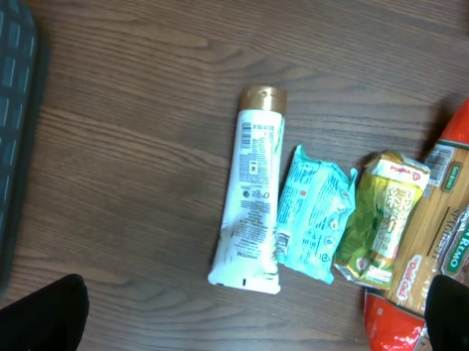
> how far is the white tube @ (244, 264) off the gripper centerline, left or right? A rough figure will do.
left 7 mm
> What lateral offset do the fingertips have to make up to be aligned with the green packet @ (317, 204)?
1: right 70 mm
2: left 70 mm
1
> depth of the white tube
1: 36 mm
2: 158 mm
3: 75 mm
4: 332 mm
4
> From the fingertips, how far forward (along the gripper axis) is the green packet @ (317, 204)?
1: 151 mm
2: 331 mm
3: 223 mm
3
